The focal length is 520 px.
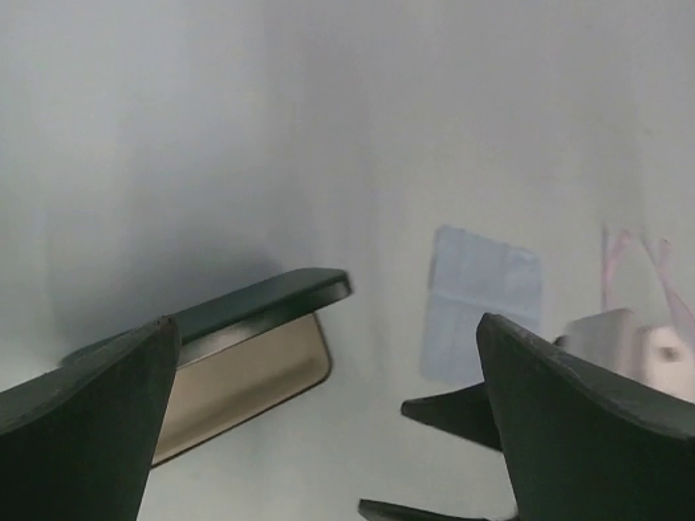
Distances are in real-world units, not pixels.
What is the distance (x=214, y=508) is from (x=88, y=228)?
0.643 ft

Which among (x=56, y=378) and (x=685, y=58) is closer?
(x=56, y=378)

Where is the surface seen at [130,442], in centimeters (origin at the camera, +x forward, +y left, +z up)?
(11.3, 4.8, -4.0)

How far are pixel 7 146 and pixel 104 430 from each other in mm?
260

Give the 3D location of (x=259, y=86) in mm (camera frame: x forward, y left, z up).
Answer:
(376, 65, 127)

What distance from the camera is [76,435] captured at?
0.293ft

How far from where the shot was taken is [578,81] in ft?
1.895

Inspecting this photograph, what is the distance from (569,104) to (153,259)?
0.468m

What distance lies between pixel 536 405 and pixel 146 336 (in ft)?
0.297

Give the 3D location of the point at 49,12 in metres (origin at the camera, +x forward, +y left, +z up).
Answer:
(0.307, 0.182, 0.152)

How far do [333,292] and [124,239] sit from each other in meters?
0.137

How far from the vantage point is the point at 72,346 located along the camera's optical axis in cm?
29.9

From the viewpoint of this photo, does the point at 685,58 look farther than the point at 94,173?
Yes

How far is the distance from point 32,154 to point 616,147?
0.589 metres

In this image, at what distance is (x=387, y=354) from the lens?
0.415 m

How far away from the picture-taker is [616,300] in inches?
22.77

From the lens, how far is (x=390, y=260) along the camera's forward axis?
1.391 ft

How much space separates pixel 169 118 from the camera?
340mm

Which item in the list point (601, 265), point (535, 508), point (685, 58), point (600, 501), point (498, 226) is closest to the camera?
point (600, 501)

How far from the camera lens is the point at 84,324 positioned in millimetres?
304

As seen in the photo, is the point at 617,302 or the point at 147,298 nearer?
the point at 147,298

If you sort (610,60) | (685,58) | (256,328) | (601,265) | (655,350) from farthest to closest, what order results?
(685,58) > (610,60) > (601,265) > (256,328) > (655,350)

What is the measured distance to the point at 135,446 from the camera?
0.116 m
